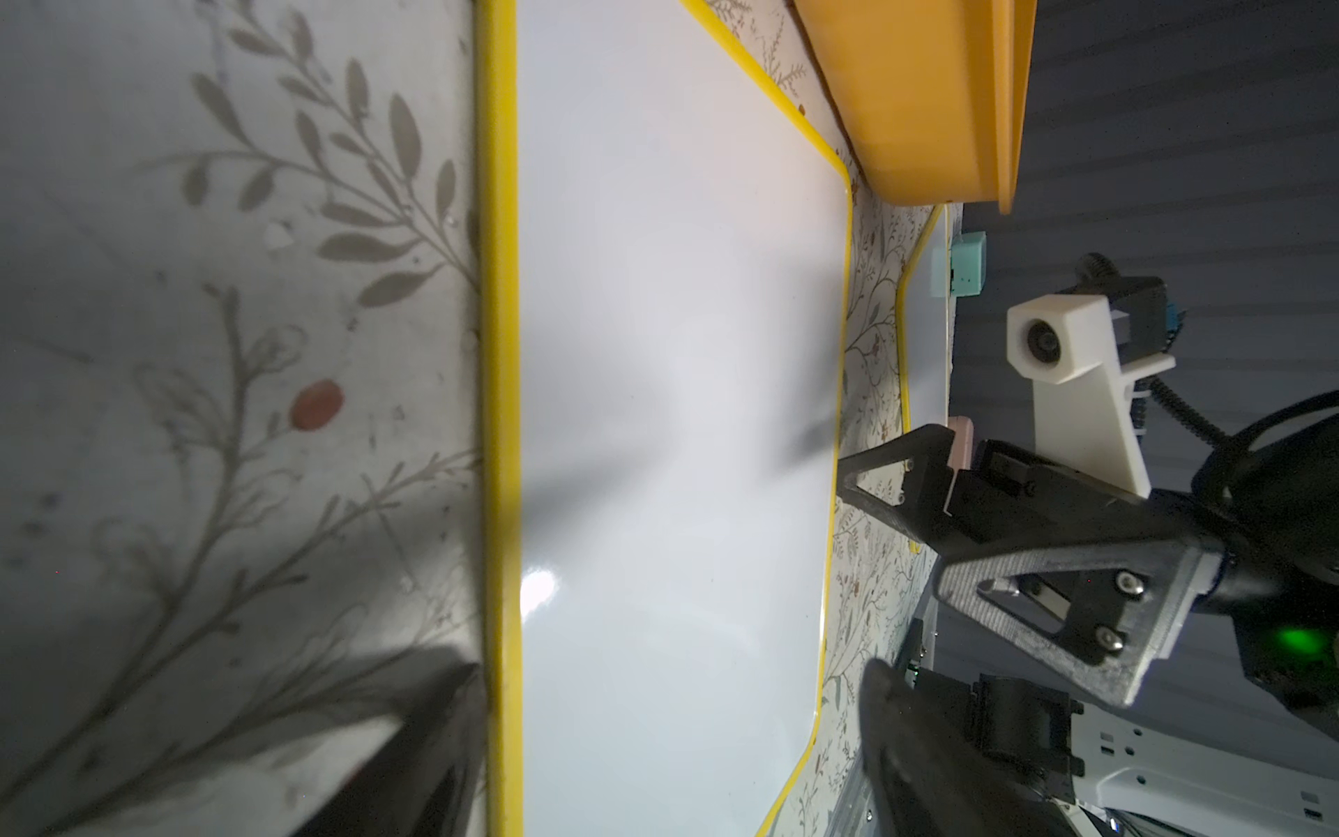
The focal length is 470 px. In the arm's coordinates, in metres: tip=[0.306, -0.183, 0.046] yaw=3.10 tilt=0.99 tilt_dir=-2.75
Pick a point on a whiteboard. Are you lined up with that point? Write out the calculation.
Whiteboard: pixel (681, 222)
Going straight down, the gripper lands at: (561, 630)
Gap right in the picture ≈ 0.047 m
Gap up in the picture ≈ 0.099 m
Picture right, in the arm's axes = (cos(yaw), sin(yaw)) = (cos(3.10), sin(3.10)) = (-0.999, 0.042)
Picture up, in the arm's axes = (-sin(yaw), cos(yaw)) = (-0.042, -0.999)
Move = gap right * picture right + gap up * picture up = 0.047 * (-0.999, 0.042) + 0.099 * (-0.042, -0.999) = (-0.051, -0.097) m
Goal = tip + move = (0.306, -0.183) + (-0.051, -0.097) = (0.255, -0.280) m
Length of the move = sqrt((-0.051)^2 + (-0.097)^2) = 0.110 m
Lined up (within 0.02 m)? 0.110 >= 0.02, so no
